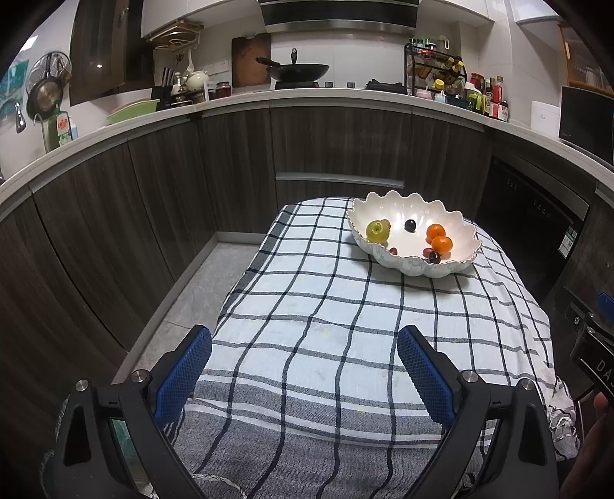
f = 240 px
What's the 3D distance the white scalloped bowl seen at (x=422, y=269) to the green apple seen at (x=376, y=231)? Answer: 13.1 centimetres
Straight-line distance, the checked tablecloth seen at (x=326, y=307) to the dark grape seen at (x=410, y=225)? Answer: 29.7 centimetres
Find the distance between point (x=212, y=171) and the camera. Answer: 107.2 centimetres
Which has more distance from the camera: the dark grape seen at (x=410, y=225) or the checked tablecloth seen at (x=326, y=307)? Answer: the dark grape
